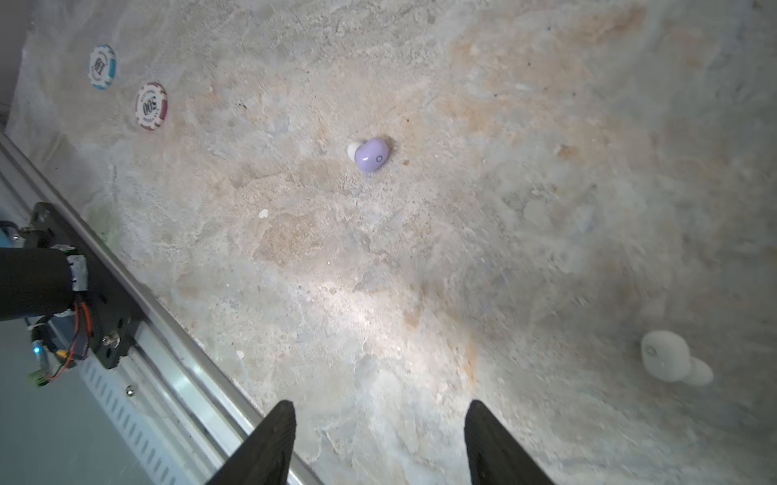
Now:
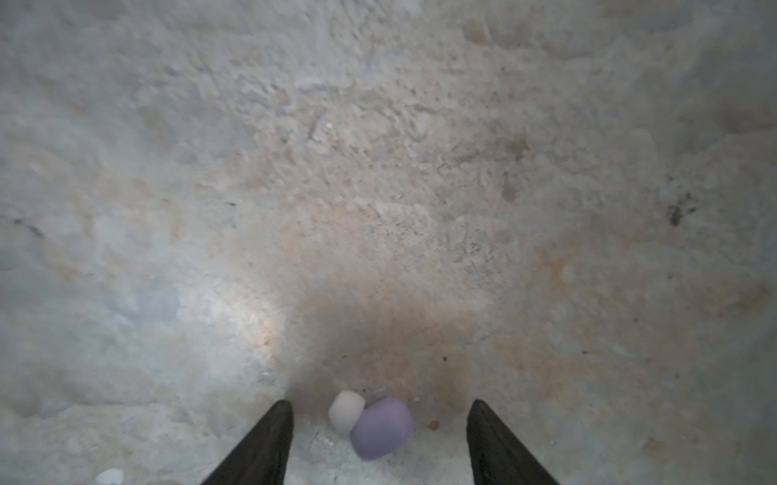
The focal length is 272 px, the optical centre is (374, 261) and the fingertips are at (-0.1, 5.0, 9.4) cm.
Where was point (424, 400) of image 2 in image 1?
[399, 147]
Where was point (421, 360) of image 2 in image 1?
[395, 124]
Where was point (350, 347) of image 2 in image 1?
[359, 125]
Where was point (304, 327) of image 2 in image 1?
[338, 121]
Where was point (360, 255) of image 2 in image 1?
[361, 77]
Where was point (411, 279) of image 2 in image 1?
[386, 81]
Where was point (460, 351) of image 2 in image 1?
[416, 114]
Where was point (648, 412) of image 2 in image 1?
[556, 126]
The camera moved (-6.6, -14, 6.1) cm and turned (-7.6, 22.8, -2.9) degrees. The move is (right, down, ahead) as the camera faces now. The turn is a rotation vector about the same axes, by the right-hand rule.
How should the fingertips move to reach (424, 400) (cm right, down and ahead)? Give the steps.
Same point in image 1: (399, 147)
Lens distortion: small, but non-square pixels can throw off triangulation
Depth by eye ≈ 9.9 cm
Right of the camera ≈ 1.8 cm
Down from the camera ≈ 4.7 cm
Offset = (right, down, depth) - fingertips = (1.8, 4.7, 9.9) - (-0.1, 5.0, 9.4) = (1.9, -0.3, 0.5) cm
Between the fingers? maybe
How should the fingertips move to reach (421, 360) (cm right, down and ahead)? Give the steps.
Same point in image 1: (395, 124)
Lens distortion: small, but non-square pixels can throw off triangulation
Depth by eye ≈ 9.7 cm
Right of the camera ≈ 1.7 cm
Down from the camera ≈ 3.3 cm
Offset = (right, down, depth) - fingertips = (1.7, 3.3, 9.7) - (-0.1, 5.0, 9.4) = (1.8, -1.7, 0.3) cm
Between the fingers? maybe
